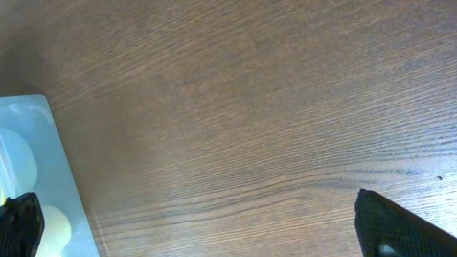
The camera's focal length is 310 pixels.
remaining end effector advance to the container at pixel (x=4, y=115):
21 cm.
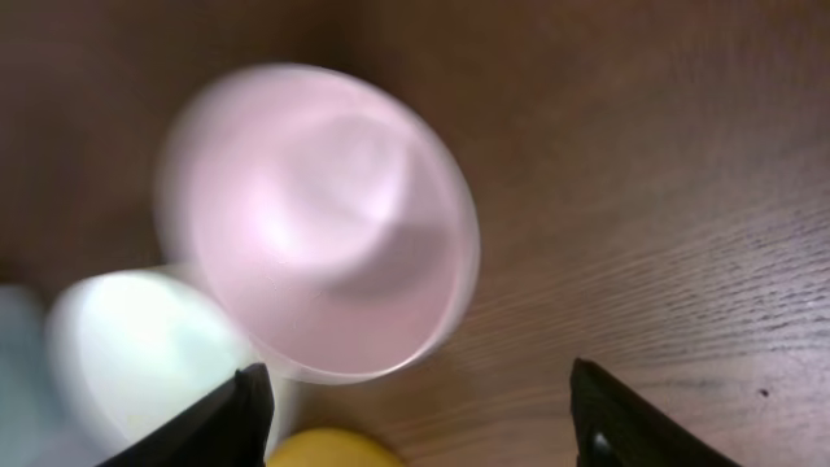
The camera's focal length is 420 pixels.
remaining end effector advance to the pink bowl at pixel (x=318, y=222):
11 cm.
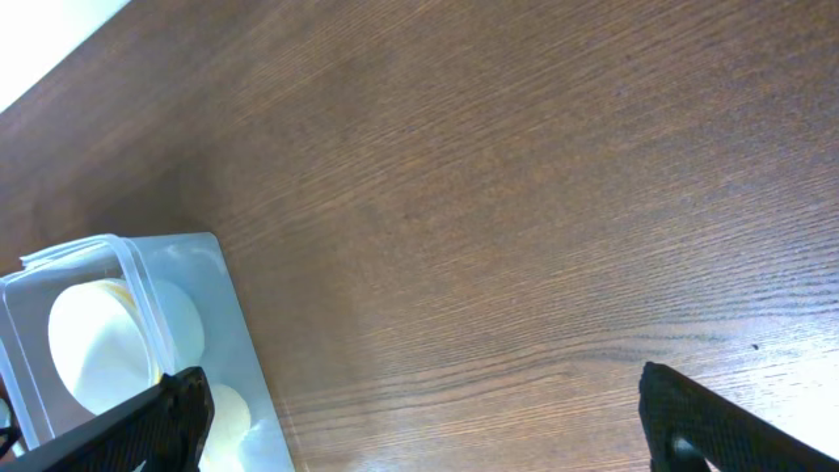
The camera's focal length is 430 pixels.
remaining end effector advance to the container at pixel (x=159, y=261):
21 cm.
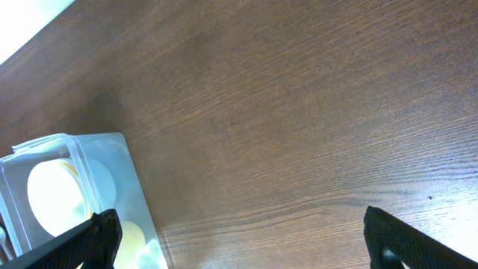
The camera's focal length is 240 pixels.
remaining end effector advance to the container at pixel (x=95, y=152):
21 cm.
